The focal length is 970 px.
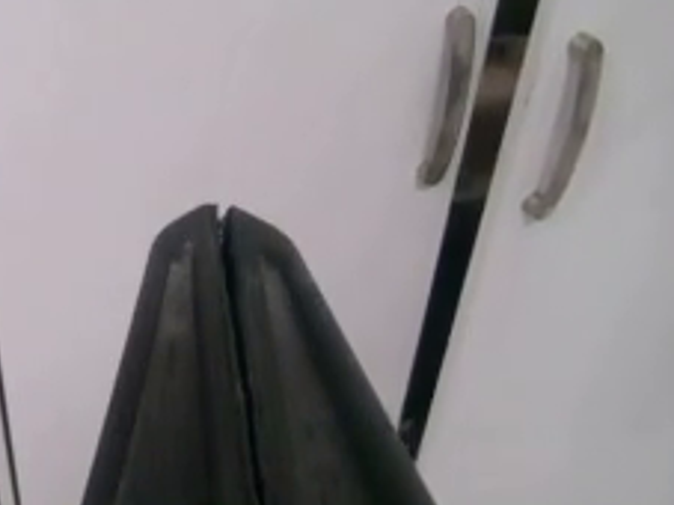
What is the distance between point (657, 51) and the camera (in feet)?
1.576

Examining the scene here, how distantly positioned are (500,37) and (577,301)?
17.8 cm

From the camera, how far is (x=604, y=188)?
525 millimetres

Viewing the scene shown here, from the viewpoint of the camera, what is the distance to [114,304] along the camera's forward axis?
0.491 metres

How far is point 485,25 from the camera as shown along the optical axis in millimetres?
448

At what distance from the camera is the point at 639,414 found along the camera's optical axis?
652 millimetres

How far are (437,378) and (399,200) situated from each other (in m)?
0.138

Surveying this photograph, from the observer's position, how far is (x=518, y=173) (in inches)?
19.86

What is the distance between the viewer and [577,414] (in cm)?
63.9

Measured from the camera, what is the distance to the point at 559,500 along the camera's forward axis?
697 millimetres

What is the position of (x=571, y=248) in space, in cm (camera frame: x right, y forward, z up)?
(11.8, 54.6, 0.2)

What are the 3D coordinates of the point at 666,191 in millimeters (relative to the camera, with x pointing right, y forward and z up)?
(160, 536, 30)

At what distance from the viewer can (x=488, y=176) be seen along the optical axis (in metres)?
0.503

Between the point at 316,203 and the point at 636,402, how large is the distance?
0.896 ft

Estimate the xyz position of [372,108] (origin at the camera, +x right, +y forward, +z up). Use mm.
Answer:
(14, 459, 65)

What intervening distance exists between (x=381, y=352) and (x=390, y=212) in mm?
98
